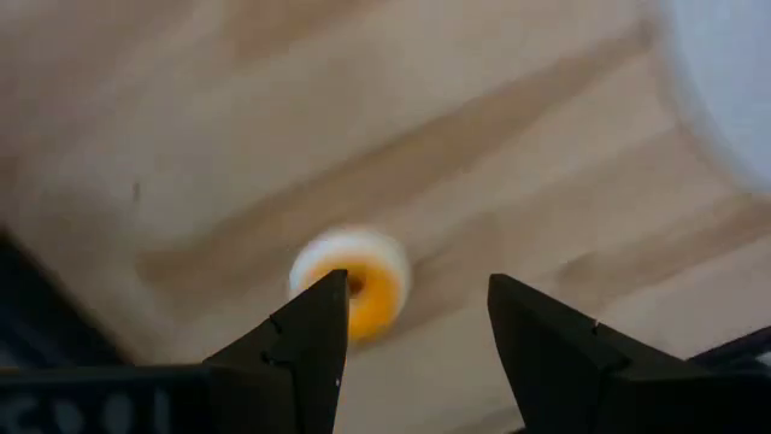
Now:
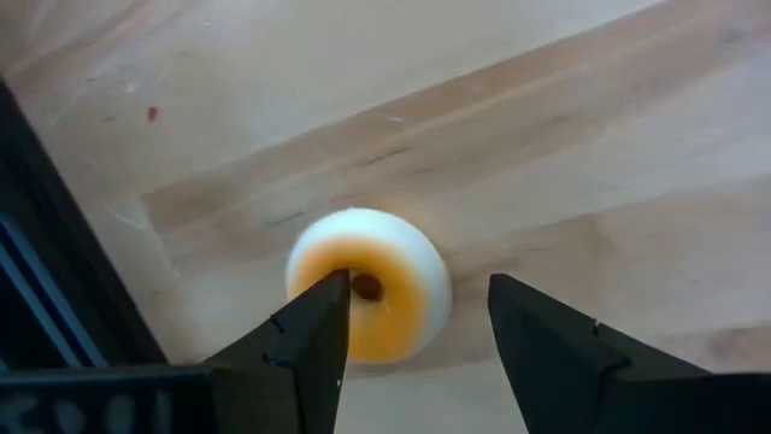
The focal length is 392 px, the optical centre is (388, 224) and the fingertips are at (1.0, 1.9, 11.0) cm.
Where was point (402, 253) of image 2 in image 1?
[383, 258]
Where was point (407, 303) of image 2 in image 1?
[383, 290]
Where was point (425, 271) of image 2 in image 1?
[396, 265]
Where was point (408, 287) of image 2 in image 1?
[384, 279]
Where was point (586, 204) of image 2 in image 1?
[483, 205]
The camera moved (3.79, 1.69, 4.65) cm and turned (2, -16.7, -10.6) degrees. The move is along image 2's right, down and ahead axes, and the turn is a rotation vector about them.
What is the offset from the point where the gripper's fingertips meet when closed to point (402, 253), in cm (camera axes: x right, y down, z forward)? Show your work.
In image 1: (383, 258)
Lens distortion: small
Without the rotation = (383, 258) rotated by (-2, 16.7, 10.6) degrees = (492, 283)
Parallax in x = 492 - 402 = 90 px
Pixels from centre = 492 - 388 = 104 px
Depth = (focal length * move right - pixels from centre * move ahead) / parallax = (392 * 3.79 - 104 * 4.65) / 90 = (1485.68 - 483.6) / 90 = 1002.08 / 90 = 11.1 cm
Right of the camera = (x - centre x) * depth / focal length = (402 - 388) * 11.1 / 392 = 0.4 cm
Down from the camera = (y - centre y) * depth / focal length = (253 - 224) * 11.1 / 392 = 0.8 cm
From the fingertips = (right, down, depth) - fingertips = (0.4, 0.8, 11.1) - (1.0, 1.9, 11.0) = (-0.6, -1.1, 0.1) cm
Between the fingers? maybe
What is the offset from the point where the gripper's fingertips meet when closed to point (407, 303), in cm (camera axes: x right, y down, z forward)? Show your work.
In image 1: (383, 290)
Lens distortion: small
Without the rotation = (383, 290) rotated by (-2, 16.7, 10.6) degrees = (486, 316)
Parallax in x = 486 - 407 = 79 px
Pixels from centre = 486 - 388 = 98 px
Depth = (focal length * move right - pixels from centre * move ahead) / parallax = (392 * 3.79 - 98 * 4.65) / 79 = (1485.68 - 455.7) / 79 = 1029.98 / 79 = 13.0 cm
Right of the camera = (x - centre x) * depth / focal length = (407 - 388) * 13.0 / 392 = 0.6 cm
Down from the camera = (y - centre y) * depth / focal length = (303 - 224) * 13.0 / 392 = 2.6 cm
From the fingertips = (right, down, depth) - fingertips = (0.6, 2.6, 13.0) - (1.0, 1.9, 11.0) = (-0.4, 0.7, 2.0) cm
Between the fingers? no
